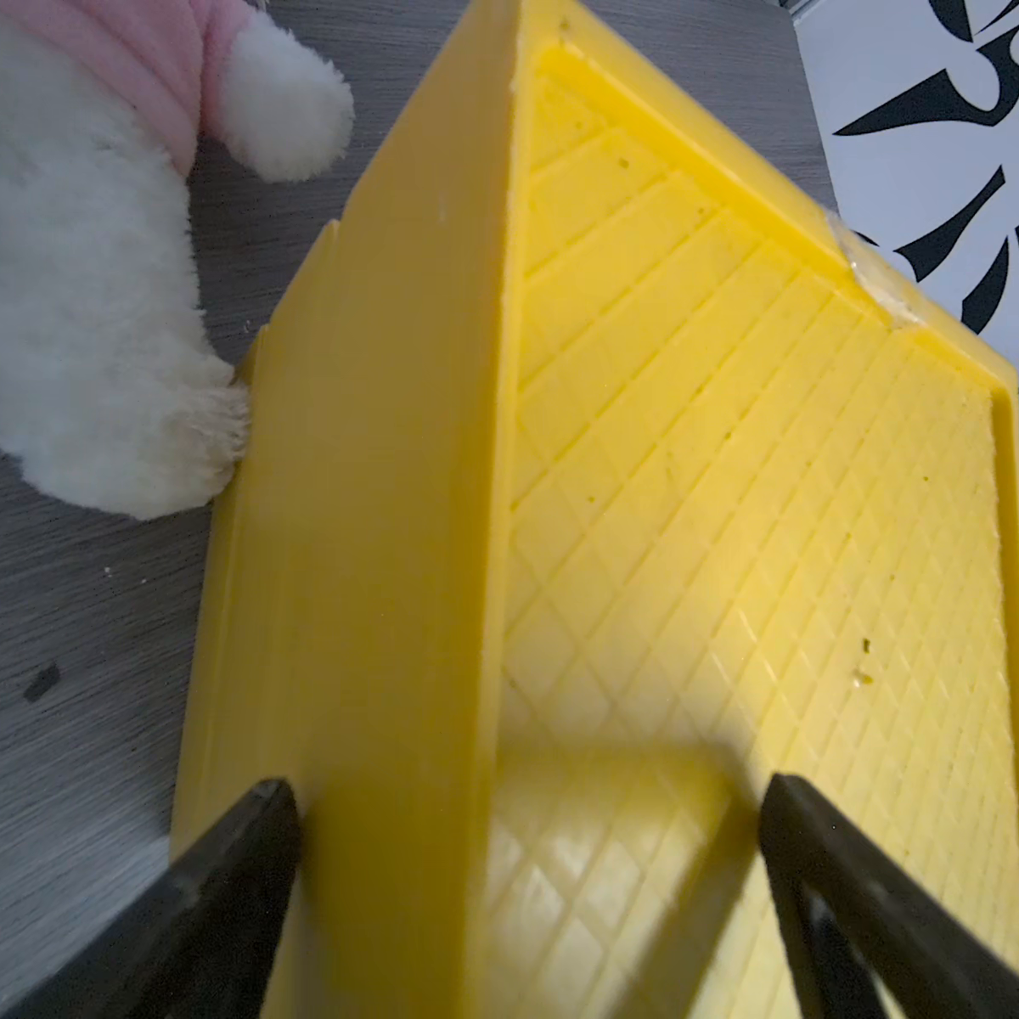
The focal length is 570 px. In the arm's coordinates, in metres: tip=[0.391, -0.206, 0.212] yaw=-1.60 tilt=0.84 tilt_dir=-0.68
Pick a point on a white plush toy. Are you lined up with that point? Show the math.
White plush toy: pixel (25, 115)
Going straight down, the gripper lands at: (519, 812)
Offset right in the picture ≈ -0.093 m
Offset up in the picture ≈ 0.158 m
Picture right, in the arm's axes = (cos(yaw), sin(yaw)) = (cos(-1.60), sin(-1.60)) = (-0.029, -1.000)
Picture up, in the arm's axes = (-sin(yaw), cos(yaw)) = (1.000, -0.029)
Move = offset right × picture right + offset up × picture up = -0.093 × (-0.029, -1.000) + 0.158 × (1.000, -0.029) = (0.161, 0.088) m
New position = tip + move = (0.391, -0.206) + (0.161, 0.088) = (0.552, -0.118) m
Length of the move = √(0.161² + 0.088²) = 0.183 m
Lined up (within 0.02 m)? 0.183 ≥ 0.02, so no
